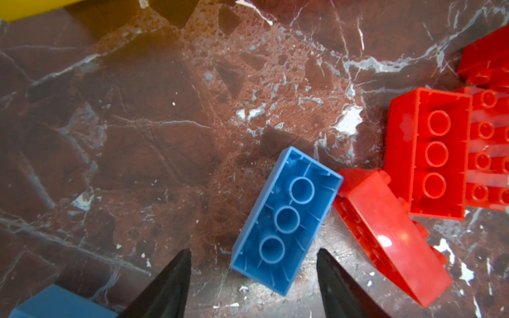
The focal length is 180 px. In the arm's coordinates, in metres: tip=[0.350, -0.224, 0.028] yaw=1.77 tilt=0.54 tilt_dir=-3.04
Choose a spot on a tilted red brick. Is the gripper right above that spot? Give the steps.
Tilted red brick: pixel (386, 234)
Going straight down, the gripper lands at: (253, 258)
Gap right in the picture ~ 0.062 m
Gap up in the picture ~ 0.016 m
Picture right, in the arm's axes = (cos(yaw), sin(yaw)) = (cos(1.77), sin(1.77)) = (-0.198, 0.980)
Picture up, in the arm's axes = (-sin(yaw), cos(yaw)) = (-0.980, -0.198)
Move = gap right * picture right + gap up * picture up = 0.062 * (-0.198, 0.980) + 0.016 * (-0.980, -0.198) = (-0.028, 0.058) m
Goal = tip + move = (0.350, -0.224) + (-0.028, 0.058) = (0.322, -0.166) m
Distance to move = sqrt((-0.028)**2 + 0.058**2) = 0.064 m
Lined up (within 0.02 m)? 0.064 >= 0.02, so no
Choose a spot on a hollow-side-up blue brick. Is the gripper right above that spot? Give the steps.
Hollow-side-up blue brick: pixel (287, 220)
Going straight down, the gripper lands at: (253, 258)
Gap right in the picture ~ 0.017 m
Gap up in the picture ~ 0.020 m
Picture right, in the arm's axes = (cos(yaw), sin(yaw)) = (cos(1.77), sin(1.77)) = (-0.198, 0.980)
Picture up, in the arm's axes = (-sin(yaw), cos(yaw)) = (-0.980, -0.198)
Move = gap right * picture right + gap up * picture up = 0.017 * (-0.198, 0.980) + 0.020 * (-0.980, -0.198) = (-0.023, 0.013) m
Goal = tip + move = (0.350, -0.224) + (-0.023, 0.013) = (0.327, -0.211) m
Distance to move = sqrt((-0.023)**2 + 0.013**2) = 0.026 m
Lined up (within 0.02 m)? 0.026 >= 0.02, so no
